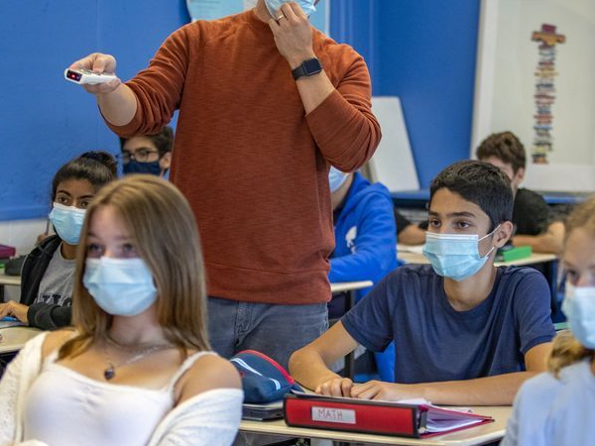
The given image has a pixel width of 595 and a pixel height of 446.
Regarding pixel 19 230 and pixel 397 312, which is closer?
pixel 397 312

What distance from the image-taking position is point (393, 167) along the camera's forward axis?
278 inches

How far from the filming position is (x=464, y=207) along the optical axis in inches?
128

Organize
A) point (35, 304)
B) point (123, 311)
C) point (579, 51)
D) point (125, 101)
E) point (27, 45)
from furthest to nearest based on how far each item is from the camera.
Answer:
1. point (579, 51)
2. point (27, 45)
3. point (35, 304)
4. point (125, 101)
5. point (123, 311)

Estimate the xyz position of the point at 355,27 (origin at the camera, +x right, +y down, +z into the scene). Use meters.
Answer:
(0.29, -0.99, 7.07)

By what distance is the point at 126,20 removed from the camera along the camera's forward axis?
5824 millimetres

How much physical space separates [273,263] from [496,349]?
58 centimetres

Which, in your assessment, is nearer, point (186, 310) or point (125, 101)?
point (186, 310)

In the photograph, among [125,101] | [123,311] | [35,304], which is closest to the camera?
[123,311]

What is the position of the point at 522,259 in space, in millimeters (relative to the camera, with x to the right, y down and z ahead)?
(910, 147, 5704)

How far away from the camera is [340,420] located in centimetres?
272

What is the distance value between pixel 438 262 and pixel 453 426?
532 mm

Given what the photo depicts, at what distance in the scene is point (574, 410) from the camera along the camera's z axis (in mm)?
2166

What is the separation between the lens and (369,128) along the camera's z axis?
3.30 m

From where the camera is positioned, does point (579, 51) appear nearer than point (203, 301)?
No

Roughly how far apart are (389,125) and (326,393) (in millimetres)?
4259

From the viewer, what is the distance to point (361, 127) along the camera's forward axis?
325cm

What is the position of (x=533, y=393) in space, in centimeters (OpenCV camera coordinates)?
(37, 27, 220)

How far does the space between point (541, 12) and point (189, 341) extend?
4806mm

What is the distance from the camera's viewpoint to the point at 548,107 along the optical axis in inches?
270

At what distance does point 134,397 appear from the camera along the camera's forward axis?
2338 millimetres

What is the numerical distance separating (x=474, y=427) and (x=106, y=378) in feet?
2.60

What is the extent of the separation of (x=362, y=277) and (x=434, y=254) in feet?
5.74
